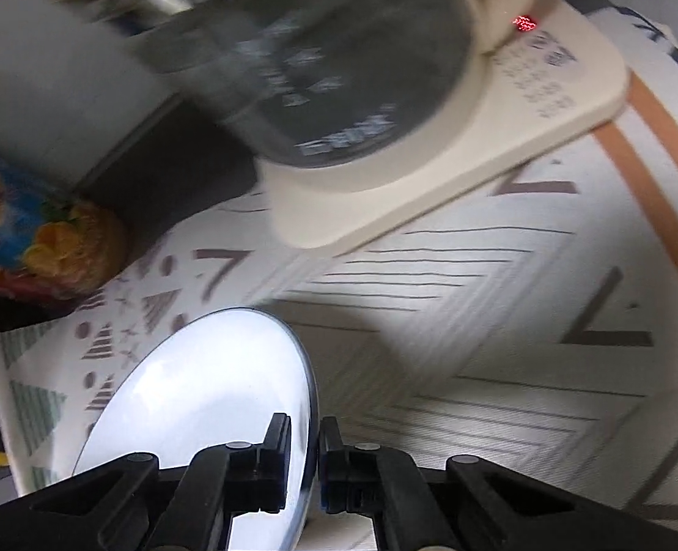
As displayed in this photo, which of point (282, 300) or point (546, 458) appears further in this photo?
point (282, 300)

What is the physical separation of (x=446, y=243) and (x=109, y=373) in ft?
0.88

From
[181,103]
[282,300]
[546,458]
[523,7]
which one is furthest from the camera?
[181,103]

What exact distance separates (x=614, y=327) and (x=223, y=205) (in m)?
0.25

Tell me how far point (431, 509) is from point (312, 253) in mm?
183

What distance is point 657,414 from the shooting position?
5.94 inches

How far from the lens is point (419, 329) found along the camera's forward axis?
0.22 metres

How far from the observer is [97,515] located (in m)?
0.06

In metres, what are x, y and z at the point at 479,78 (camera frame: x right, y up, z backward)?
(0.071, 0.099, -0.205)

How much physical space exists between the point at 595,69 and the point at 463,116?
0.265 ft

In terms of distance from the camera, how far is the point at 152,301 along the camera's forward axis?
0.32 meters

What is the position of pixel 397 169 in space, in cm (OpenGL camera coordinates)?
(2.8, 5.2, -21.6)

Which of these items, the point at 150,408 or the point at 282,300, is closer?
the point at 150,408

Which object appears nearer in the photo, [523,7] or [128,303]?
[523,7]

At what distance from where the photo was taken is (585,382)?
0.565 feet

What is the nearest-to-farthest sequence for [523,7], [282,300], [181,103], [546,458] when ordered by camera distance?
[546,458] → [523,7] → [282,300] → [181,103]

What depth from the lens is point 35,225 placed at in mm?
286

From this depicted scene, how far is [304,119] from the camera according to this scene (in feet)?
0.58

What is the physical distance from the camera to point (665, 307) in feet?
0.54

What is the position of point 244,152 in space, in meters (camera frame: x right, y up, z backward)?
(-0.066, 0.089, -0.316)

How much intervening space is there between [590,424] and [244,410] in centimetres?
15.1

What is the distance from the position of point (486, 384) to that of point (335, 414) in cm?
7.7

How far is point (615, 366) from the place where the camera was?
168 millimetres
